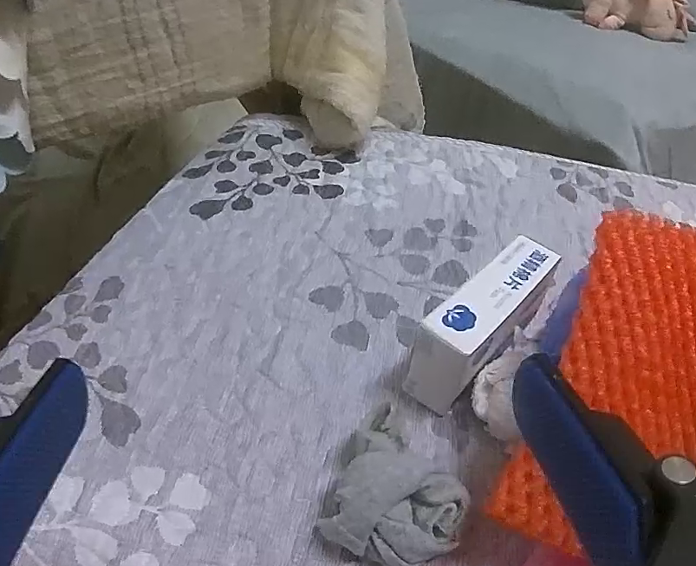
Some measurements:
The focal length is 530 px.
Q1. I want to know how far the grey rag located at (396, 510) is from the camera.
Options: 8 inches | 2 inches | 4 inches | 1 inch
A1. 8 inches

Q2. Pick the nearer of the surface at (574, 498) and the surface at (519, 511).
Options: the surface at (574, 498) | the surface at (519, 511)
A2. the surface at (574, 498)

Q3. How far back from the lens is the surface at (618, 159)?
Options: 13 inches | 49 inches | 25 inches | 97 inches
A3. 25 inches

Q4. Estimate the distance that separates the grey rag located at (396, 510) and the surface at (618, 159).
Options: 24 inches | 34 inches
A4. 24 inches

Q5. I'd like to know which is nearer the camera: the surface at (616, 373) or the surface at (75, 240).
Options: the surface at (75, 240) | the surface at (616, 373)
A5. the surface at (616, 373)

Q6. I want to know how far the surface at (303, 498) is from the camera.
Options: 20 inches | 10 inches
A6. 10 inches

